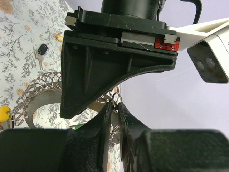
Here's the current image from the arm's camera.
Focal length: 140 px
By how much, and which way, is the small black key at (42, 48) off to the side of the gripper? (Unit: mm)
Left by 234 mm.
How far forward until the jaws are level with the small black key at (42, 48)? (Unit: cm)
30 cm.
